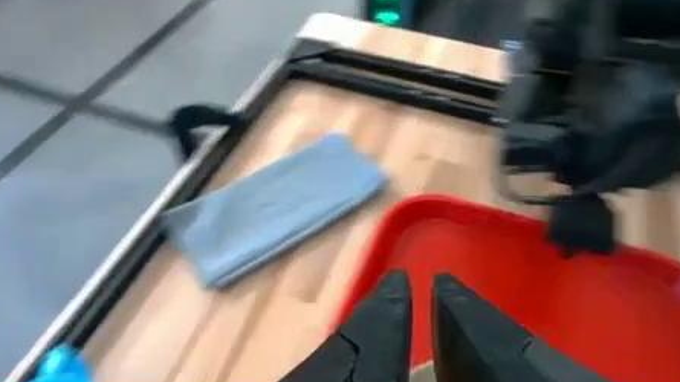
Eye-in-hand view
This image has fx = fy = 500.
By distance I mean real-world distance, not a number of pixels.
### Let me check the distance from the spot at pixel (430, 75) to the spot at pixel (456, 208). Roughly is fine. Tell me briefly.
roughly 10 inches

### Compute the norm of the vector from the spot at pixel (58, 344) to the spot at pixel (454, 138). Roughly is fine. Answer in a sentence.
I'd say 20 inches.

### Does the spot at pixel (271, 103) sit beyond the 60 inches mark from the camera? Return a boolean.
false

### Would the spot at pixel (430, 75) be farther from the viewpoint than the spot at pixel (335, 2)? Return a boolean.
false

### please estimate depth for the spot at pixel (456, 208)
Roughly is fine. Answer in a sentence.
It's roughly 22 inches from the lens.

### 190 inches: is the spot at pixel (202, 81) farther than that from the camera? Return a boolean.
false

